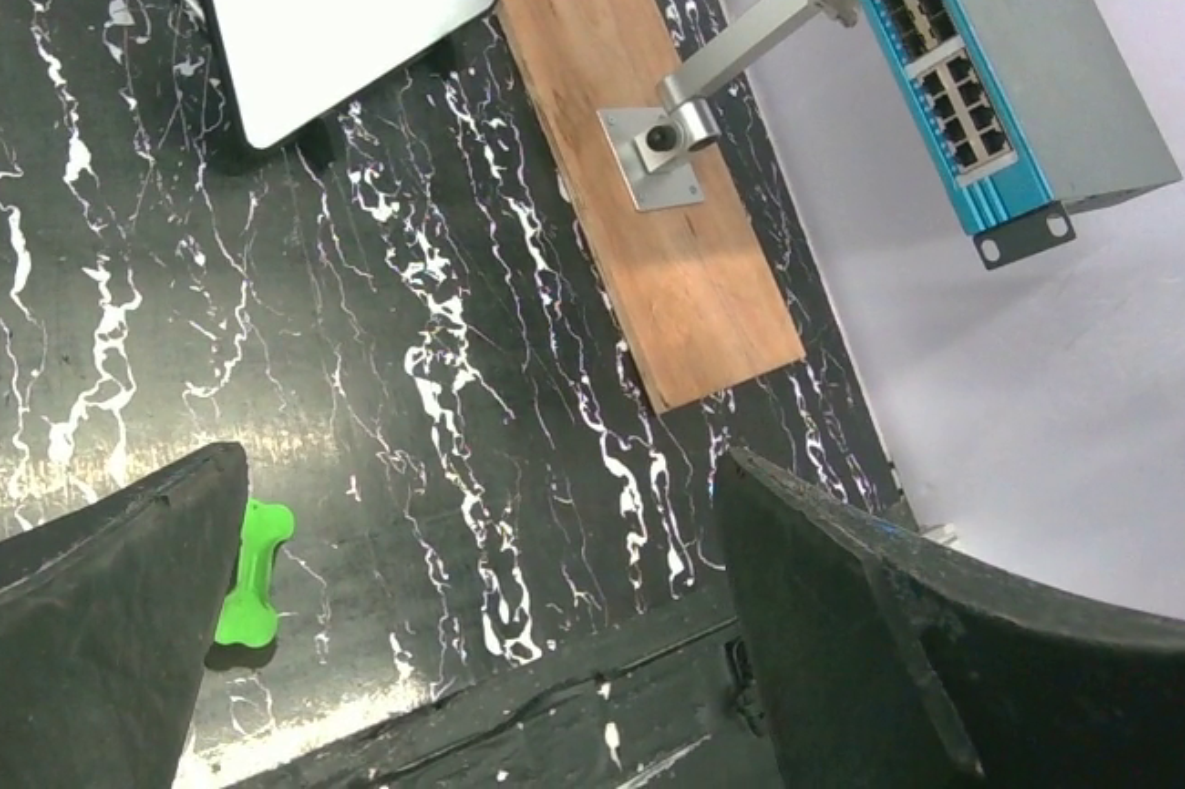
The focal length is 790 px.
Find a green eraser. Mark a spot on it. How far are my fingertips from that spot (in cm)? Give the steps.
Where the fingertips would meet: at (474, 453), depth ≈ 14.9 cm
Green eraser: at (247, 625), depth ≈ 39.5 cm
Ahead = object depth - fingertip depth = 39.5 - 14.9 = 24.6 cm
Right of the fingertips ≈ -11.8 cm
Down from the fingertips ≈ 11.6 cm
Distance = √(ahead² + right² + down²) = √(24.6² + (-11.8)² + 11.6²) = 29.6 cm
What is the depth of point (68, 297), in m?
0.416
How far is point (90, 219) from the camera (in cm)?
43.5
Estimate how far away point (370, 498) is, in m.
0.480
